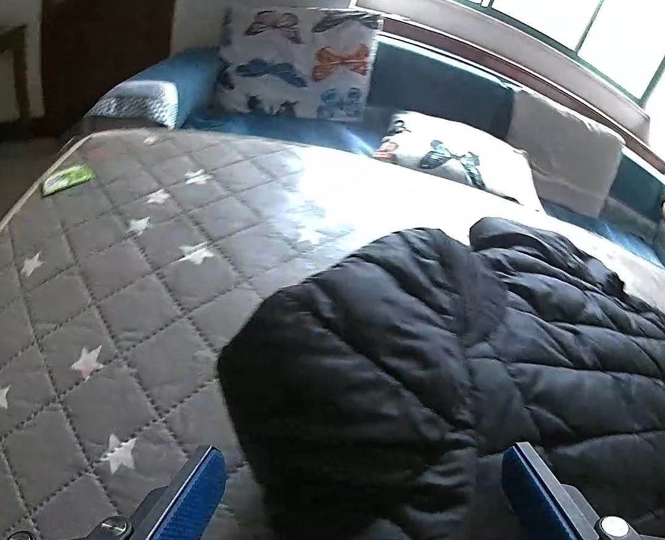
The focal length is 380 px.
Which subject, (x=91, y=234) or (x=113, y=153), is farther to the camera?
(x=113, y=153)

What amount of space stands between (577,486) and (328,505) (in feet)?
0.423

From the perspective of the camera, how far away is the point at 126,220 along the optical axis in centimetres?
36.1

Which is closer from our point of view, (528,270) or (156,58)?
(528,270)

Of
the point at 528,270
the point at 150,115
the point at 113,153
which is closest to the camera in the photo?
the point at 528,270

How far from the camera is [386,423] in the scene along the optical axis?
14.7 centimetres

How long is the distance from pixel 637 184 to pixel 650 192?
14.8 centimetres

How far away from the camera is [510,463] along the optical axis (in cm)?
9.0

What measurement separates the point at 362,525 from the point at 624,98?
327.6cm

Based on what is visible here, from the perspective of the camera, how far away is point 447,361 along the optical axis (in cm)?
17.3

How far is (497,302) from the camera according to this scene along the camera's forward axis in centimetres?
23.4

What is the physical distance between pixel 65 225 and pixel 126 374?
0.222 metres

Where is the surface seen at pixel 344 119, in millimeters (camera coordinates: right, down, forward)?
(42, -648, 1527)

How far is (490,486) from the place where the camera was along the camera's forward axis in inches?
5.27

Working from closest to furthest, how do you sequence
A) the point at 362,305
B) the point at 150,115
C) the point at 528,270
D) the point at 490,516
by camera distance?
the point at 490,516 → the point at 362,305 → the point at 528,270 → the point at 150,115

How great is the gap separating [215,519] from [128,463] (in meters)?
0.069

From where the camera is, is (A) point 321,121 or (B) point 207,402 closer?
(B) point 207,402

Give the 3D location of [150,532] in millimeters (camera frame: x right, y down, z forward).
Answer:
(-43, 56, 62)

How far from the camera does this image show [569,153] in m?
1.523

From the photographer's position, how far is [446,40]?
65.55 inches

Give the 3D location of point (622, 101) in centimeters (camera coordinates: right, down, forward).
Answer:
(214.1, -144.2, 204.9)

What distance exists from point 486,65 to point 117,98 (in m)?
1.757

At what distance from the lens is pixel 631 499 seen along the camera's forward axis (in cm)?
13.2
